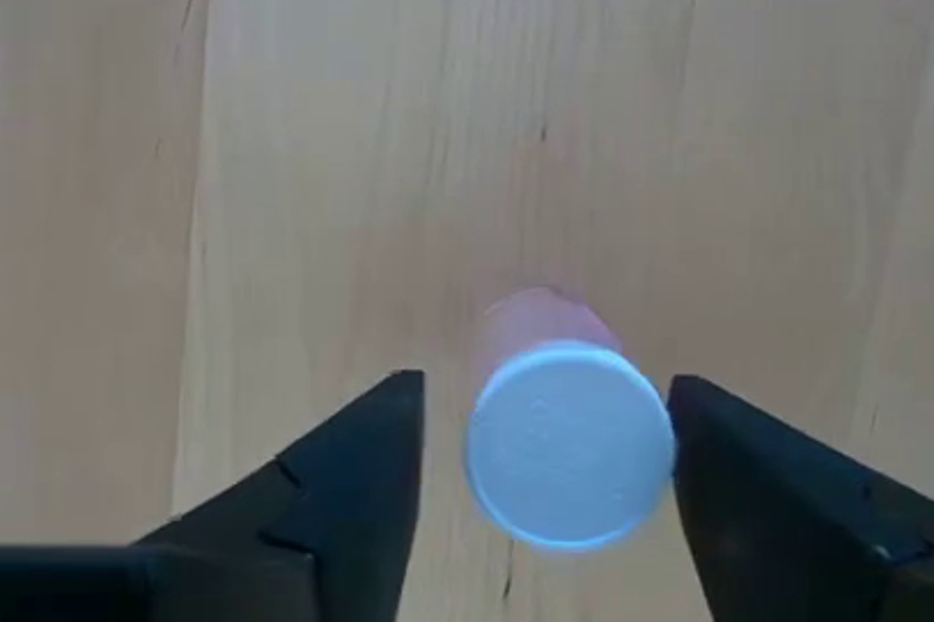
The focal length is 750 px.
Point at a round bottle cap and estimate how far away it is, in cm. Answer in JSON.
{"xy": [570, 444], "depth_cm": 9.4}
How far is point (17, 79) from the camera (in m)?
0.149
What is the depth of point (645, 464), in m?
0.095
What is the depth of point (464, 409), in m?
0.157
